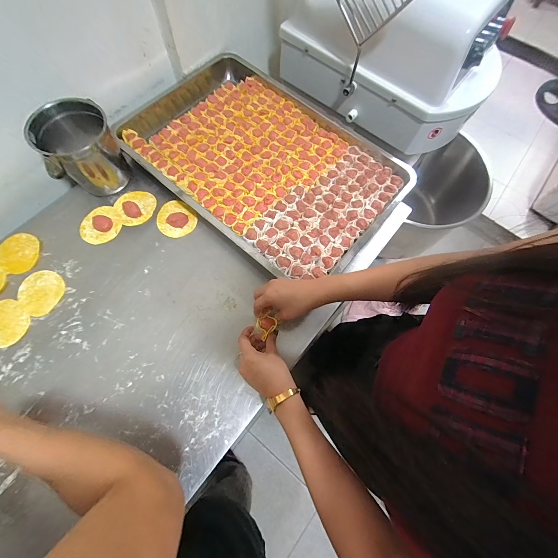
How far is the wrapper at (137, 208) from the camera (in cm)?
57.5
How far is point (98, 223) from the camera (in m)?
0.56
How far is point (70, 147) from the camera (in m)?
0.49
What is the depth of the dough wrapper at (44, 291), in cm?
50.9
